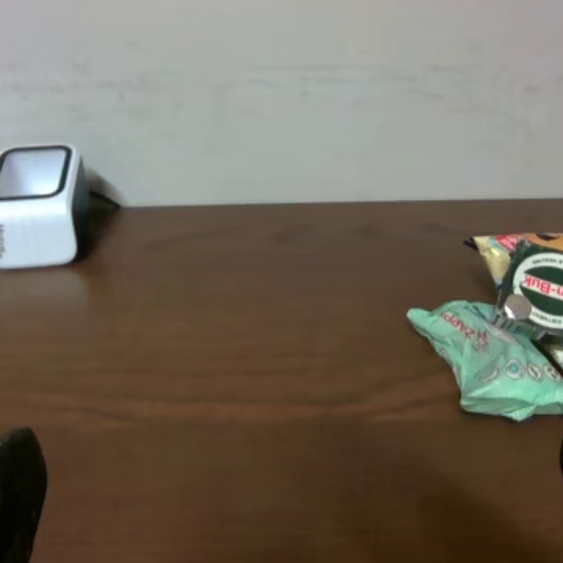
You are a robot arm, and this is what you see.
To center on the teal packet at (512, 385), the arm must translate right.
The remaining forward travel before the fingers are even with the teal packet at (512, 385) is 18 centimetres.
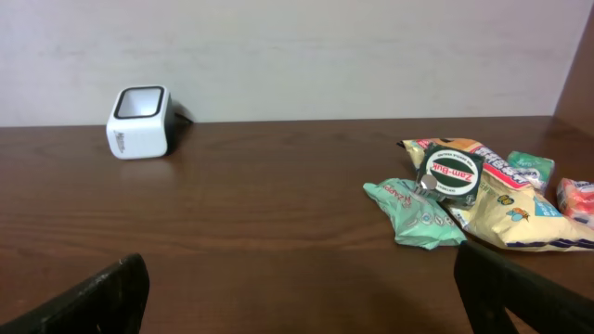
To center on the teal packet at (425, 228), the arm must translate right.
The remaining forward travel before the fingers are even with the teal packet at (425, 228) is 18 centimetres.
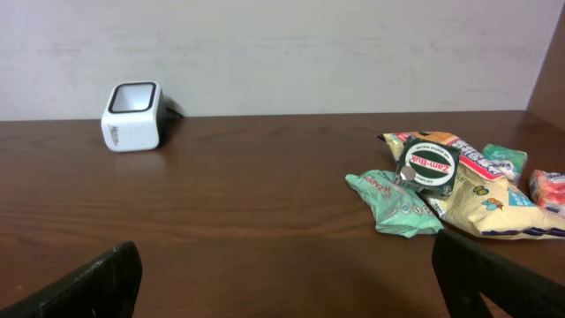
To center on the teal packet at (404, 217), the arm must translate right.
The remaining forward travel before the fingers are even with the teal packet at (404, 217) is 18 centimetres.
